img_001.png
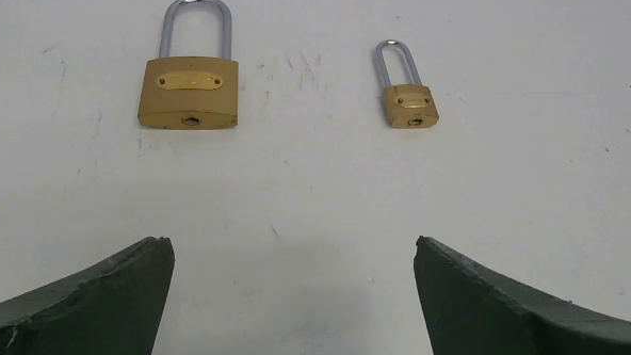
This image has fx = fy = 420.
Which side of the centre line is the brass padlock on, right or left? Left
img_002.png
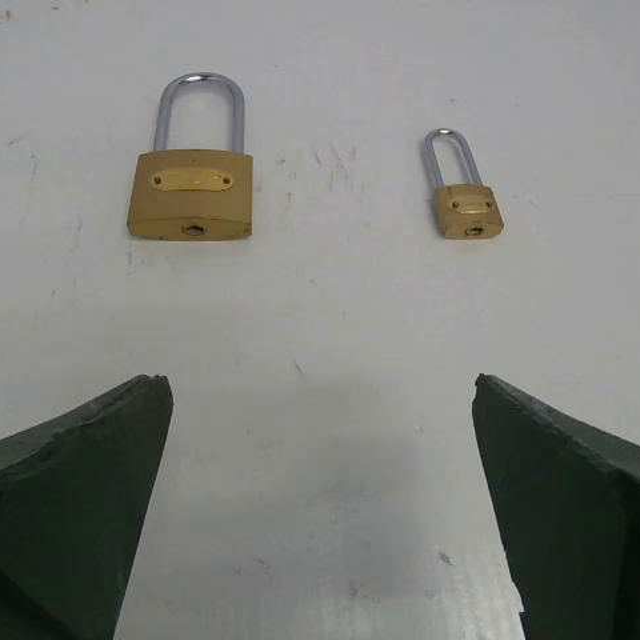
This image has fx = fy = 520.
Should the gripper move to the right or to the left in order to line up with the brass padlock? Left
